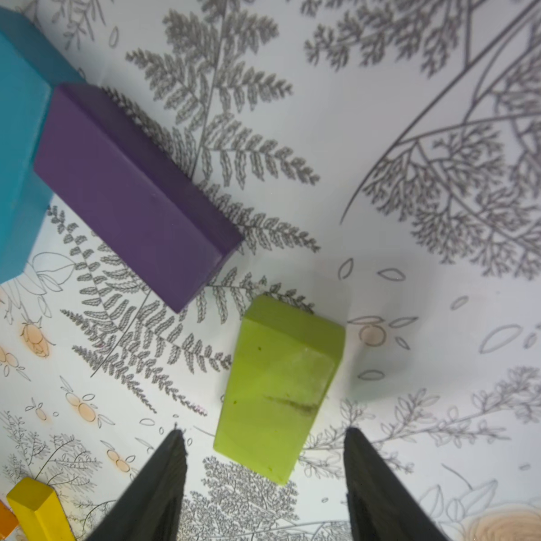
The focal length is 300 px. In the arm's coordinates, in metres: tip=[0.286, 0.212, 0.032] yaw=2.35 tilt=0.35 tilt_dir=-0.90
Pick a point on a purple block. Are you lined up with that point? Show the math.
Purple block: pixel (132, 196)
Going straight down, the gripper lands at: (268, 428)
Offset right in the picture ≈ -0.039 m
Offset up in the picture ≈ 0.068 m
Picture right, in the arm's axes = (cos(yaw), sin(yaw)) = (cos(2.35), sin(2.35)) = (-0.703, 0.711)
Picture up, in the arm's axes = (-sin(yaw), cos(yaw)) = (-0.711, -0.703)
Move = offset right × picture right + offset up × picture up = -0.039 × (-0.703, 0.711) + 0.068 × (-0.711, -0.703) = (-0.021, -0.076) m
New position = tip + move = (0.286, 0.212) + (-0.021, -0.076) = (0.265, 0.136) m
Distance to move = √((-0.021)² + (-0.076)²) = 0.079 m
Lined up (within 0.02 m)? 0.079 ≥ 0.02, so no
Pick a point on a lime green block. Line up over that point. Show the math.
Lime green block: pixel (280, 389)
Going straight down, the gripper lands at: (268, 428)
Offset right in the picture ≈ 0.003 m
Offset up in the picture ≈ 0.016 m
Picture right, in the arm's axes = (cos(yaw), sin(yaw)) = (cos(2.35), sin(2.35)) = (-0.703, 0.711)
Picture up, in the arm's axes = (-sin(yaw), cos(yaw)) = (-0.711, -0.703)
Move = offset right × picture right + offset up × picture up = 0.003 × (-0.703, 0.711) + 0.016 × (-0.711, -0.703) = (-0.013, -0.009) m
New position = tip + move = (0.286, 0.212) + (-0.013, -0.009) = (0.273, 0.203) m
Distance to move = √((-0.013)² + (-0.009)²) = 0.016 m
Lined up to begin with (within 0.02 m)? 0.016 < 0.02, so yes
